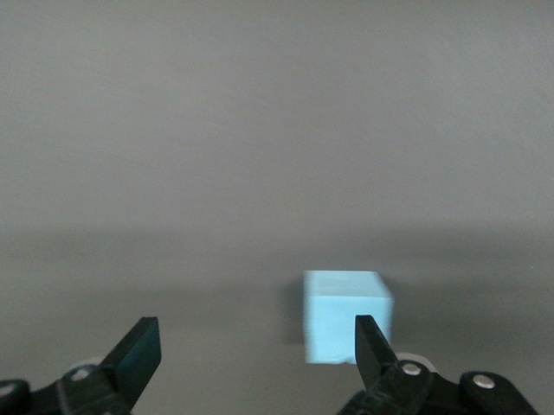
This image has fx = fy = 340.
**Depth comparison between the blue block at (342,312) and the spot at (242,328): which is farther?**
the spot at (242,328)

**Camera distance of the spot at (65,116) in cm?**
about 30.9 centimetres

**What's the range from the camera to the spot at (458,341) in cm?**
about 32.9 centimetres

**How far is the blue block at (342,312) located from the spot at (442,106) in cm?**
about 19.7 centimetres

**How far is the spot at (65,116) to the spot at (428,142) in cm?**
about 33.3 centimetres

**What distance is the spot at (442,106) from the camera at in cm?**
about 29.2 centimetres

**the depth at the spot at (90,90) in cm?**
about 30.4 centimetres

